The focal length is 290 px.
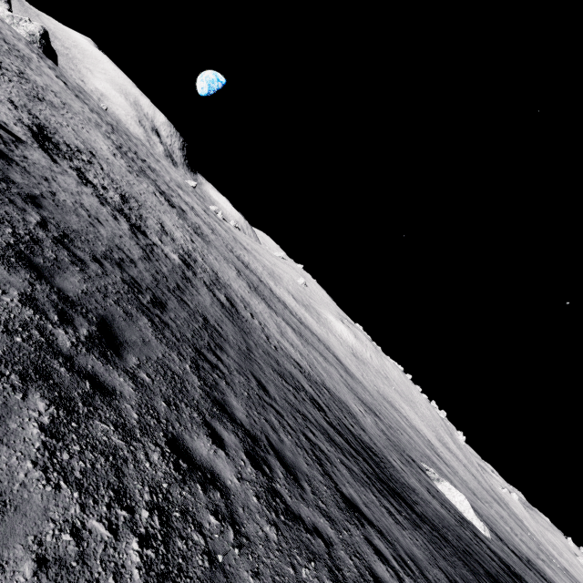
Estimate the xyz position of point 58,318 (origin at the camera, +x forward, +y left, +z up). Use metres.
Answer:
(4.16, 3.32, -0.38)

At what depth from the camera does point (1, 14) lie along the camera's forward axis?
66.7 m

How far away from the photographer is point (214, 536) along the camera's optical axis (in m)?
3.01

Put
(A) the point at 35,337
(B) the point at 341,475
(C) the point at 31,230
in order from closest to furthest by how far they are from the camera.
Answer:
(A) the point at 35,337
(C) the point at 31,230
(B) the point at 341,475

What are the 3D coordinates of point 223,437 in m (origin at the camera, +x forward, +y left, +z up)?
(4.89, 1.14, -2.45)

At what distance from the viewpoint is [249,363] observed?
11.1 meters

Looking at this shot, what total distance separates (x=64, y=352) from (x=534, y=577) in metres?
39.9

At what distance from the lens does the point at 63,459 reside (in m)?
2.48

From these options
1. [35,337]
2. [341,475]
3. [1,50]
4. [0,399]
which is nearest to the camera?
[0,399]

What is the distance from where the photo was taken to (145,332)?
6094mm

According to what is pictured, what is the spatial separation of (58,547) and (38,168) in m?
13.8

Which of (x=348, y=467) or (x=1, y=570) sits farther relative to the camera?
(x=348, y=467)

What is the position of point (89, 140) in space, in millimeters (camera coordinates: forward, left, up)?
(27141, 18786, 14037)

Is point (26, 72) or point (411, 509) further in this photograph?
point (26, 72)

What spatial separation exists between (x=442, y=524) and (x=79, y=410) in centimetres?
1725

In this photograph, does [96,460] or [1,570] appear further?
[96,460]

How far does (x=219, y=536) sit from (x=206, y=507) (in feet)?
1.06

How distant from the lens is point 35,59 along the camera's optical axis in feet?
156

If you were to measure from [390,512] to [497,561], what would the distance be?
15.7m

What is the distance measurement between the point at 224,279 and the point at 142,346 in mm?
20454

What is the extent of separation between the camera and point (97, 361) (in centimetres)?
402

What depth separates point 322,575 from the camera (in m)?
3.83

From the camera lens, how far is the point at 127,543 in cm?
230
